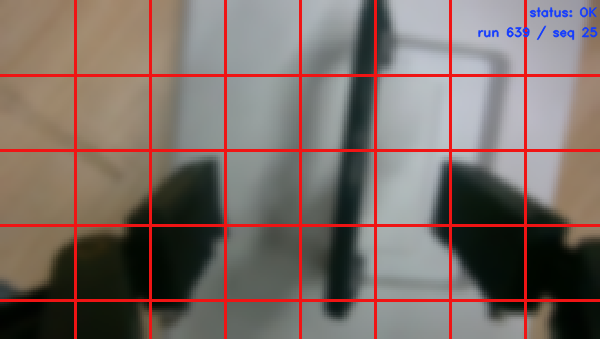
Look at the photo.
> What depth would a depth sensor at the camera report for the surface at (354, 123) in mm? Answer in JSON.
{"result_mm": 94}
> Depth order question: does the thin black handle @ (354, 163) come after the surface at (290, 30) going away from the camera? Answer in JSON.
{"result": false}
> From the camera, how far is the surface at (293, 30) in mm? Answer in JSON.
{"result_mm": 146}
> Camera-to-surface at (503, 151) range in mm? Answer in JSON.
{"result_mm": 156}
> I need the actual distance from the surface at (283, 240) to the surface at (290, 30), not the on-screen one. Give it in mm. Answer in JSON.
{"result_mm": 103}
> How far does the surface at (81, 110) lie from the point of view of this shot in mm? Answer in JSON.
{"result_mm": 155}
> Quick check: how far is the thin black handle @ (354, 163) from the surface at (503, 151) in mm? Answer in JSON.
{"result_mm": 106}
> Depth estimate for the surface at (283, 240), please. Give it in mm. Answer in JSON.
{"result_mm": 154}
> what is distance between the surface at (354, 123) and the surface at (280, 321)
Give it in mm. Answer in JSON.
{"result_mm": 114}
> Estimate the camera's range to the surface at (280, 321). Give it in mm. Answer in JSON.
{"result_mm": 157}
